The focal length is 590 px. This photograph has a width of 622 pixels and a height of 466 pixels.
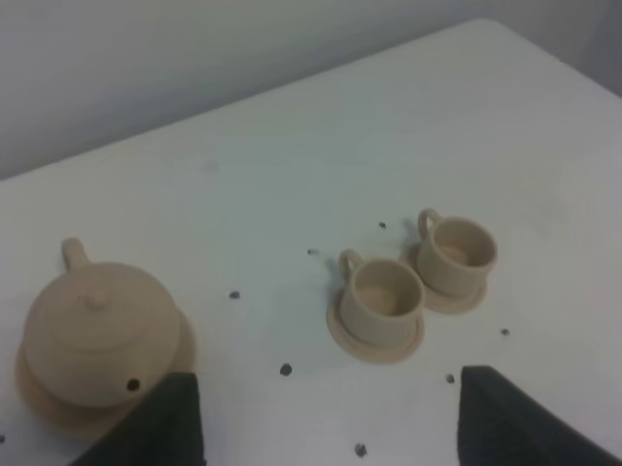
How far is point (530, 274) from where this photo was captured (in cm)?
53.7

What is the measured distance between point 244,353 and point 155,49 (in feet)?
1.098

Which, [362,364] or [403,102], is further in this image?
[403,102]

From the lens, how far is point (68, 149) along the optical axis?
616 mm

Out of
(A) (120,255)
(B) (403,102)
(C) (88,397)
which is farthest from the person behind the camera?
(B) (403,102)

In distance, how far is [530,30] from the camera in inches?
38.36

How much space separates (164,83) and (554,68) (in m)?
0.497

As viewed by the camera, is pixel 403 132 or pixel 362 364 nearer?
pixel 362 364

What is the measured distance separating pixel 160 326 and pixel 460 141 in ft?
1.387

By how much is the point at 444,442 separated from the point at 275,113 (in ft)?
1.255

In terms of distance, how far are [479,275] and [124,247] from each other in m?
0.291

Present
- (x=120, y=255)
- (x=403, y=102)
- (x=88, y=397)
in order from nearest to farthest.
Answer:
(x=88, y=397) → (x=120, y=255) → (x=403, y=102)

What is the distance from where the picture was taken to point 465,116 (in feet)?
2.279

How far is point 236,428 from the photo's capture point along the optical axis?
40.5 cm

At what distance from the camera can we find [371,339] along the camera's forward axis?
0.447 metres

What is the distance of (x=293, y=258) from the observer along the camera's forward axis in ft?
1.671

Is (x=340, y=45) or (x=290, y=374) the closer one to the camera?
(x=290, y=374)

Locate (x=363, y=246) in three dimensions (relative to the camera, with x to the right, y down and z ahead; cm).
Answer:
(4.8, 1.4, 53.0)

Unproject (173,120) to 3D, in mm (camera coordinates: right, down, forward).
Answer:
(-157, -126, 678)

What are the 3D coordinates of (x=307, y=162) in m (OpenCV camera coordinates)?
(-0.003, -0.069, 0.597)

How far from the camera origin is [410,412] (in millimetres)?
429

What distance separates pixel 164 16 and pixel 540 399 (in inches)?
18.88

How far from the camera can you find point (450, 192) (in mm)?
599
